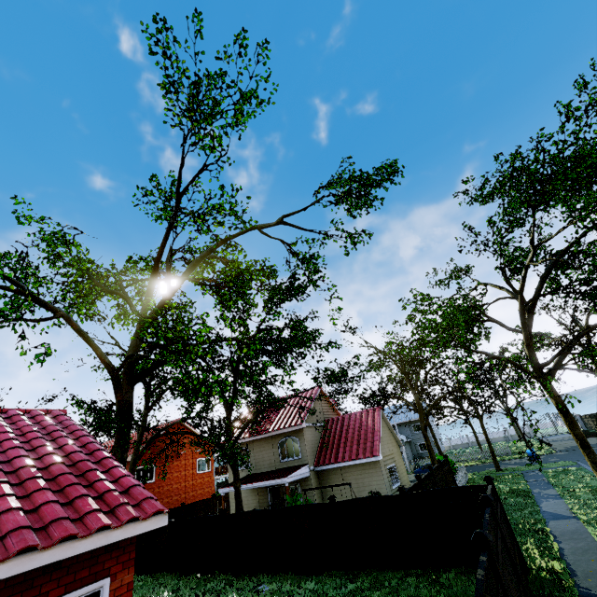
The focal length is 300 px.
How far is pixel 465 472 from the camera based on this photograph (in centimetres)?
2548

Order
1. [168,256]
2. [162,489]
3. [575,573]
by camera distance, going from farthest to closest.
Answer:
[162,489] → [168,256] → [575,573]

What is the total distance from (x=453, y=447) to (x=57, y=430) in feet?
217

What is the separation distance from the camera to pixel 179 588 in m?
13.5

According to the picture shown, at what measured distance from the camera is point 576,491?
54.6 feet

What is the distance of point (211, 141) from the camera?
551 inches

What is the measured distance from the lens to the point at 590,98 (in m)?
9.08

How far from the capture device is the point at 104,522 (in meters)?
5.40

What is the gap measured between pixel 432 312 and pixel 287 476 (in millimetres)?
15547

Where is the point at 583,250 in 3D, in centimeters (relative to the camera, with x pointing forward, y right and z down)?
(1008, 962, -162)

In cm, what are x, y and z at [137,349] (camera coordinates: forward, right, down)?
(1778, -959, 303)

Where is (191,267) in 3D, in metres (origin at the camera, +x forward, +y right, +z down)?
(20.02, -7.16, -2.10)

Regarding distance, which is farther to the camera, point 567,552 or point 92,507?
point 567,552

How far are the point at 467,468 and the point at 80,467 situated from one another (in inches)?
1508

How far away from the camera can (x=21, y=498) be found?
5.58m

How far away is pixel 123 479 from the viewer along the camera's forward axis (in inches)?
275

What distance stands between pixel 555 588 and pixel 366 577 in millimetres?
5509

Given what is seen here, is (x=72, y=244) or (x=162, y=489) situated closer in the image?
(x=72, y=244)

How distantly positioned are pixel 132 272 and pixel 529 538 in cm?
3356

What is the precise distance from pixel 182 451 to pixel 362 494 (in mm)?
20107

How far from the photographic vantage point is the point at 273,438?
79.8 ft

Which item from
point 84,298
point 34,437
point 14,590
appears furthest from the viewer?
point 84,298
